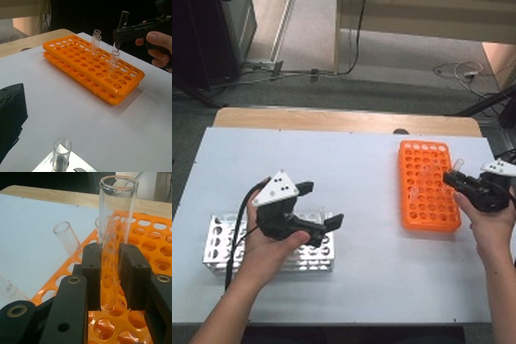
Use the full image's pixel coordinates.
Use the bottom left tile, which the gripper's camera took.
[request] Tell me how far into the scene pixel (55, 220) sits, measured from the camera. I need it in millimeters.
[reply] ~362 millimeters
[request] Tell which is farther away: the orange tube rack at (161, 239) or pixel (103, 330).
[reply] The orange tube rack at (161, 239)
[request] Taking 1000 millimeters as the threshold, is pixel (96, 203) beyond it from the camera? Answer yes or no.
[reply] No
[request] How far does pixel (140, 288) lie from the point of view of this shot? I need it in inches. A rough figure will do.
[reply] ~3 inches
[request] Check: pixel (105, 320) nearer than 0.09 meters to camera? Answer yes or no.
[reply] No
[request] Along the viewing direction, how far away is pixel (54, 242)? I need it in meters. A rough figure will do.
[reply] ~0.31 meters
